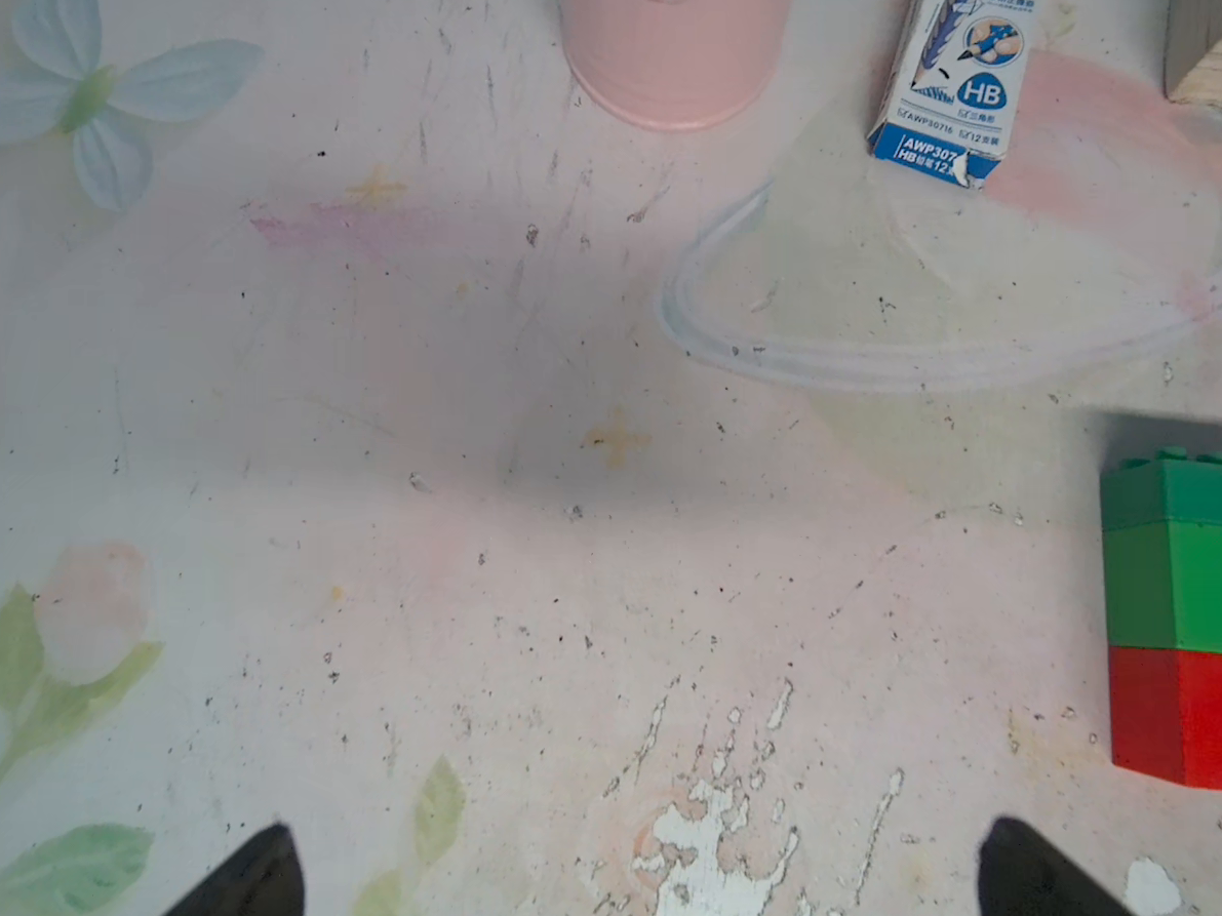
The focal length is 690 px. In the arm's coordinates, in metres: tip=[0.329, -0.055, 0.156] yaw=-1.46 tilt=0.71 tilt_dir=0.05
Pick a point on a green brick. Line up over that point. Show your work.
Green brick: at (1185, 573)
Where the gripper would land: (616, 702)
Gap right in the image ≈ 0.185 m
Gap up in the image ≈ 0.040 m
Image right, in the arm's axes = (cos(yaw), sin(yaw)) = (cos(-1.46), sin(-1.46)) = (0.111, -0.994)
Image up, in the arm's axes = (-sin(yaw), cos(yaw)) = (0.994, 0.111)
Move = gap right · image right + gap up · image up = 0.185 · (0.111, -0.994) + 0.040 · (0.994, 0.111) = (0.060, -0.179) m
Goal = tip + move = (0.329, -0.055) + (0.060, -0.179) = (0.389, -0.234) m
Distance to move = √(0.060² + (-0.179)²) = 0.189 m
Lined up already (within 0.02 m)? 0.189 ≥ 0.02, so no
